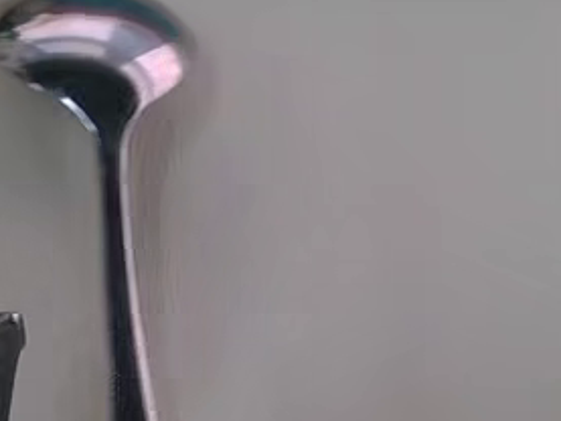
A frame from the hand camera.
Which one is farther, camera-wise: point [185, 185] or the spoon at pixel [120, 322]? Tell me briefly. Looks like point [185, 185].
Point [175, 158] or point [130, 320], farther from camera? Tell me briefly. Probably point [175, 158].
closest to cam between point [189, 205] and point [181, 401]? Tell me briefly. Should be point [181, 401].
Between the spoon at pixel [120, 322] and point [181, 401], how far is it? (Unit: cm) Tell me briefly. Somewhere around 1.7 cm.
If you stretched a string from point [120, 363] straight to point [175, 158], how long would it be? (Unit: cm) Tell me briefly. I'd say 4.7 cm.
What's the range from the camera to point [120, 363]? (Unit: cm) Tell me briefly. Roughly 13.2 cm.
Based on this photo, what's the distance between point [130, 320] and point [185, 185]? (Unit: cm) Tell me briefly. Around 3.3 cm, point to point.
